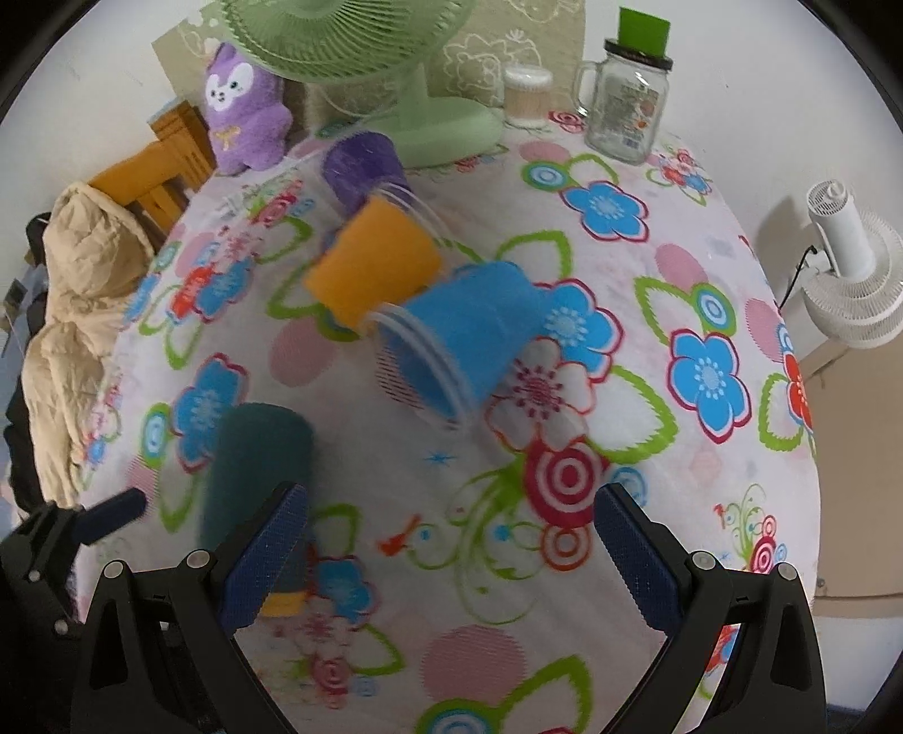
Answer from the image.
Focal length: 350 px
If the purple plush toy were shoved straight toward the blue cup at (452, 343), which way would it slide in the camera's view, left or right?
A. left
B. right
B
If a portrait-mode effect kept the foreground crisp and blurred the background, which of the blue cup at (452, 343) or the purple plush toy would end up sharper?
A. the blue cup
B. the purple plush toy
A
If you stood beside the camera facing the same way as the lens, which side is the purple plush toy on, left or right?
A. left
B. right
A
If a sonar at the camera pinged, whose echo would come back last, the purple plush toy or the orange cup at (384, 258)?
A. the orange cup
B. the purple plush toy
B
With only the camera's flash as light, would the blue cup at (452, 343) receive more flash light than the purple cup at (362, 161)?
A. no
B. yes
B
